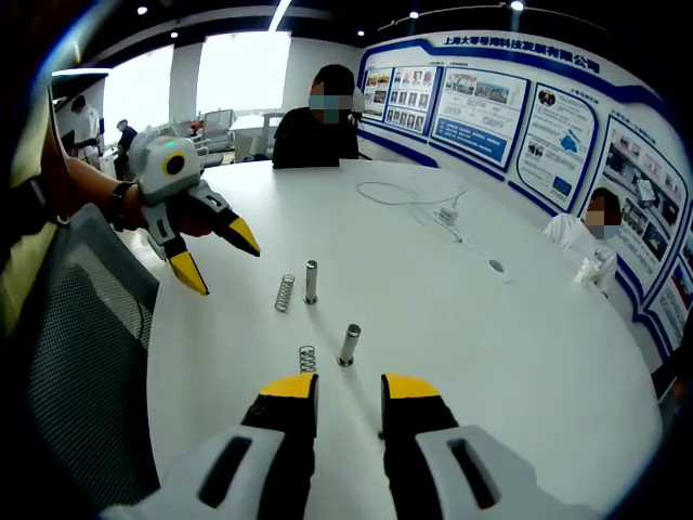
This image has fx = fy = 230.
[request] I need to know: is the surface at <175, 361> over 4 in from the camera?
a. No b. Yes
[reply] b
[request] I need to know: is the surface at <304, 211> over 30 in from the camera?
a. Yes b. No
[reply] b
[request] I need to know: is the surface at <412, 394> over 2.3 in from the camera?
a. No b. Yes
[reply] b
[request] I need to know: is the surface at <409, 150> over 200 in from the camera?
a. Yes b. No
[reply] b
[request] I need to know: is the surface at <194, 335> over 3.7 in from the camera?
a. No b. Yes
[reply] b
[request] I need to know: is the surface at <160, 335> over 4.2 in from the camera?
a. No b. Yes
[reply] b
